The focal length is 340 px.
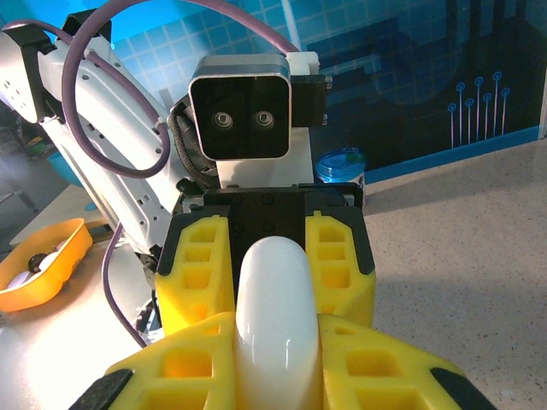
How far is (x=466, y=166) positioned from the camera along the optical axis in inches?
26.45

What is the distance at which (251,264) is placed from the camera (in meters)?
0.094

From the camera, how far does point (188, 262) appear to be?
0.132 m

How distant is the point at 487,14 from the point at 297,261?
0.767m

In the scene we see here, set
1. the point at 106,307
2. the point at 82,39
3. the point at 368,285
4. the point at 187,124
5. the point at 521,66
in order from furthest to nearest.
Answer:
the point at 521,66 → the point at 106,307 → the point at 187,124 → the point at 82,39 → the point at 368,285

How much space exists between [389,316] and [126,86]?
0.405 meters

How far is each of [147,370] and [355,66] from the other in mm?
709

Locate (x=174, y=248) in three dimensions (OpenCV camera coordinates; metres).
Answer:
(-0.041, 0.017, 0.138)

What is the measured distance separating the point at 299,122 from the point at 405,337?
0.350 m

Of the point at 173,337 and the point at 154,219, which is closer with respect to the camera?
the point at 173,337

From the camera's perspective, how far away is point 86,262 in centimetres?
78.4

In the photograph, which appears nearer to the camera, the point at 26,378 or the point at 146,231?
the point at 146,231

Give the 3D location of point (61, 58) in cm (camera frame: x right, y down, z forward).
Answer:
(-18.5, -13.0, 28.7)

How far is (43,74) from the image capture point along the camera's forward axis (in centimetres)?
30.5

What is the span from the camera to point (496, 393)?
0.330 m

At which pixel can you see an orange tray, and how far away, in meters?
(38, 260), 0.773 meters

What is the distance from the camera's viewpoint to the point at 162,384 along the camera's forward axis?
0.190 ft

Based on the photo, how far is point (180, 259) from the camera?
133mm
